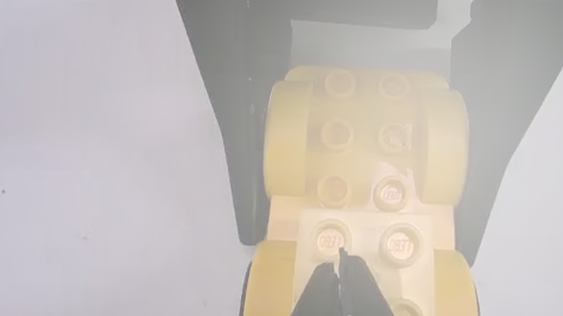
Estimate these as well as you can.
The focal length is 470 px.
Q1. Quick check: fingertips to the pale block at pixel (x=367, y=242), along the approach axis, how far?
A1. 1.6cm.

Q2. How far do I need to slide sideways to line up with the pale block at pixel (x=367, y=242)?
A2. Right: 0.7cm.

